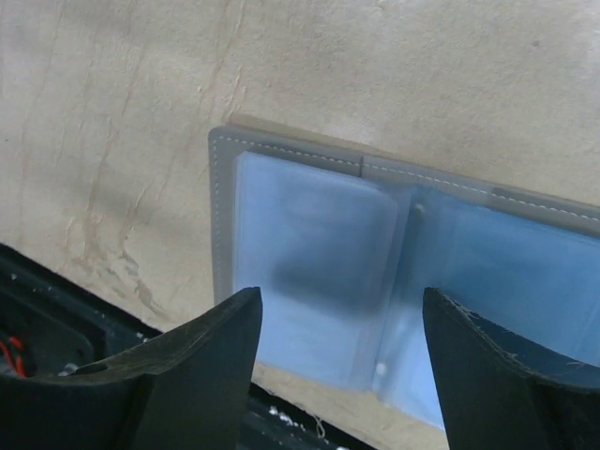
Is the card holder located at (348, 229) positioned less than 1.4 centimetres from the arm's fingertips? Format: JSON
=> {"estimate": false}
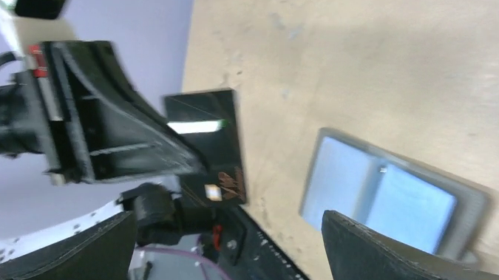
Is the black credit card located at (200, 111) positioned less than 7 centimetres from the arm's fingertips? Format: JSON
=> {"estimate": false}
